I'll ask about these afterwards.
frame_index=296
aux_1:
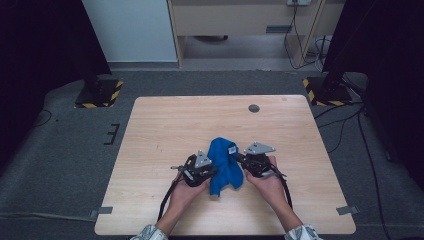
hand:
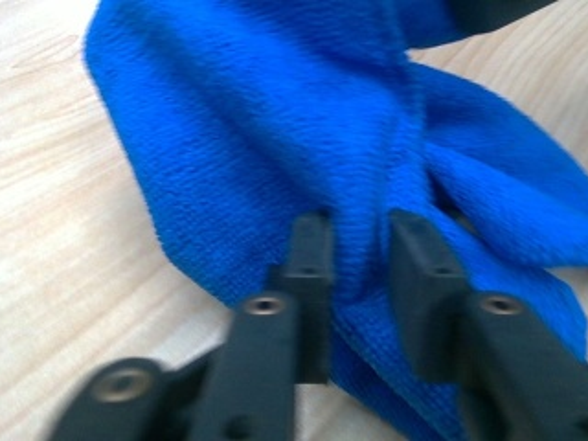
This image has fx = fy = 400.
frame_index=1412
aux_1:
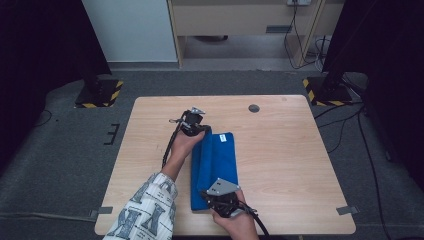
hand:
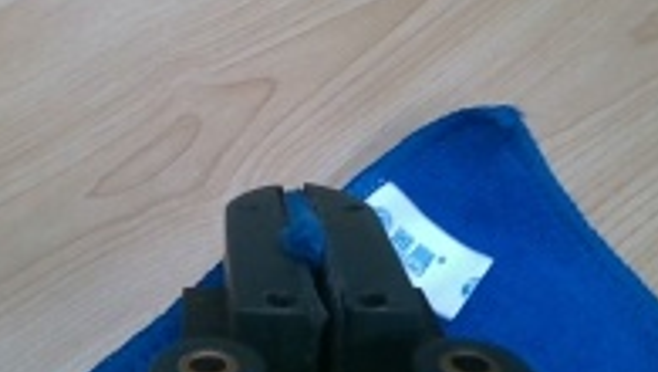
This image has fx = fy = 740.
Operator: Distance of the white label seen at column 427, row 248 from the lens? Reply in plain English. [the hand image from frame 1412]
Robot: It's about 18.5 cm away.
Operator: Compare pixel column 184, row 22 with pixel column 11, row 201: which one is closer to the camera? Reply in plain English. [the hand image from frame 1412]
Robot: Pixel column 11, row 201, by the look of it.
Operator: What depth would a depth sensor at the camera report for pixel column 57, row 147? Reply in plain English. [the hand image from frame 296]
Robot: Depth: 17.7 cm.
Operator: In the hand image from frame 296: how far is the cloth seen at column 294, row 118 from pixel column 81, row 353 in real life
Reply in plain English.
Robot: Looks like 9.9 cm.
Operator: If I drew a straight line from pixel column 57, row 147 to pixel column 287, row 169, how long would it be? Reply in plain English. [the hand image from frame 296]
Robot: It comes to 12.9 cm.
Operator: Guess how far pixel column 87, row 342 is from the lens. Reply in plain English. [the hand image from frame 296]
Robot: Close to 13.0 cm.
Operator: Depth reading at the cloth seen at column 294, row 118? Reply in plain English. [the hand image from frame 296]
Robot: 9.5 cm, roughly.
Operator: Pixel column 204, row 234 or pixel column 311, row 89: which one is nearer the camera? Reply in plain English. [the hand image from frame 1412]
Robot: Pixel column 204, row 234, by the look of it.
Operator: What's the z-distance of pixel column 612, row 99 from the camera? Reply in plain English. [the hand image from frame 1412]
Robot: It's roughly 23.2 cm from the lens.
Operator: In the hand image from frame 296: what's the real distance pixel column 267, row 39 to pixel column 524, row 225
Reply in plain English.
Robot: Looks like 8.0 cm.
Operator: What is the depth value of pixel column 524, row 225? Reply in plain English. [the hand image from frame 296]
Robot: That's 9.7 cm.
